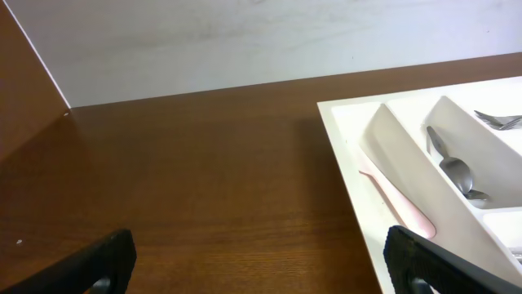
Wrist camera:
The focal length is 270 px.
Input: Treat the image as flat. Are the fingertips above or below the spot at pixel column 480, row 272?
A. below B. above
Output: B
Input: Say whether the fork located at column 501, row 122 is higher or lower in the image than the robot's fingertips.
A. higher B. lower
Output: A
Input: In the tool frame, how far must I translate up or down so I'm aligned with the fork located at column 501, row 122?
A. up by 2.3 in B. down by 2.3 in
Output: B
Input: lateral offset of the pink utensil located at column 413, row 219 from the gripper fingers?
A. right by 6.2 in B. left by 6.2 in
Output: A
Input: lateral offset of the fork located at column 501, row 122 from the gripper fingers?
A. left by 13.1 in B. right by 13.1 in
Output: B
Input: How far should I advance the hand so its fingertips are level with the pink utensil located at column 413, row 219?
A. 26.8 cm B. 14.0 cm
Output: B
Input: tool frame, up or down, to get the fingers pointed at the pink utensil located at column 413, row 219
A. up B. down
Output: B
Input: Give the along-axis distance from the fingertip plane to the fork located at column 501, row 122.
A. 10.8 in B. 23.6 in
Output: A
